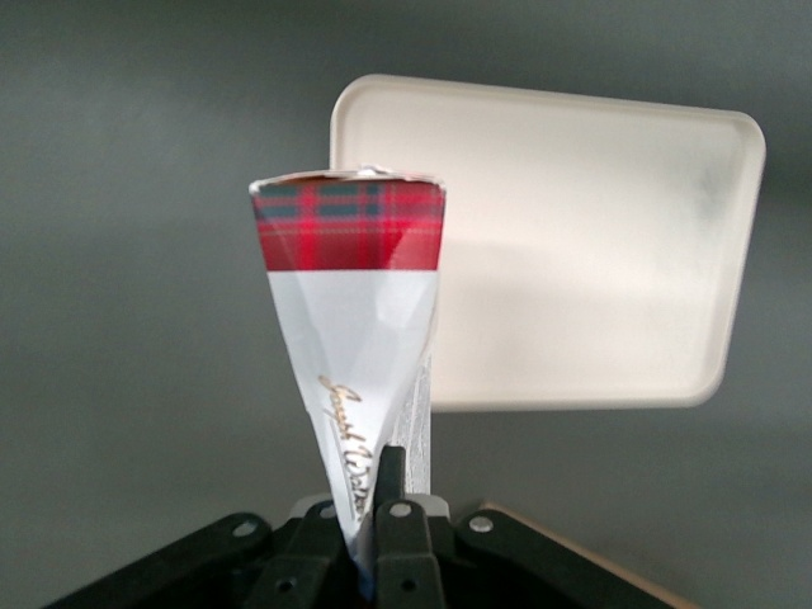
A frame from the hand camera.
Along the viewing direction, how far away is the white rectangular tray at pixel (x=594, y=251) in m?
0.43 metres
